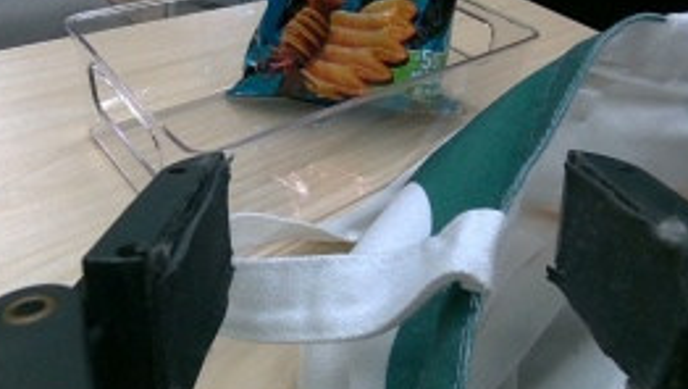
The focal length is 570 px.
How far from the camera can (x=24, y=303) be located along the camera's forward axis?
0.068 meters

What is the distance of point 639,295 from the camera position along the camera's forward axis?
7.8cm

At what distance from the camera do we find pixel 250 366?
25.3 cm

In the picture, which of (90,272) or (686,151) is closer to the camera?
(90,272)

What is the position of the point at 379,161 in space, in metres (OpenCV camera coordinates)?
(0.023, -0.022, 0.372)

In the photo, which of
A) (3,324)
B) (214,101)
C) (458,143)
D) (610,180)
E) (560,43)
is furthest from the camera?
(560,43)

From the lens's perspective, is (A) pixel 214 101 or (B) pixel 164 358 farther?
(A) pixel 214 101

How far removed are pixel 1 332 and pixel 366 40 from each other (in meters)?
0.314

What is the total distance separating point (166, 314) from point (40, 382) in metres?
0.018

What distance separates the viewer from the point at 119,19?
336mm

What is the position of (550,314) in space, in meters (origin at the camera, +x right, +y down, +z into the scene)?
(0.098, 0.057, 0.275)

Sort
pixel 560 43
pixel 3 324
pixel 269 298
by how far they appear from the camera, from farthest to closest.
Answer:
pixel 560 43 > pixel 269 298 > pixel 3 324

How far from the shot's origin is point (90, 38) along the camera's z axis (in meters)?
0.330

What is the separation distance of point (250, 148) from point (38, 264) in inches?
4.83

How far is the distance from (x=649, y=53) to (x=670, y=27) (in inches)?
0.51

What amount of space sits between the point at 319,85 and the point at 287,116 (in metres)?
0.042

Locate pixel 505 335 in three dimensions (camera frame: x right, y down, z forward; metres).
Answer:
(0.073, 0.063, 0.263)

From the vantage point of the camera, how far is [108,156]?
346 millimetres

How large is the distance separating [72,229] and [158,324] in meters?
0.259

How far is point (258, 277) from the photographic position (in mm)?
165

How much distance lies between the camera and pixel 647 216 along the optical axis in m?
0.077

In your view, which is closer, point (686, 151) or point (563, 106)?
point (563, 106)

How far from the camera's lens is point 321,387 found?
18.5 cm
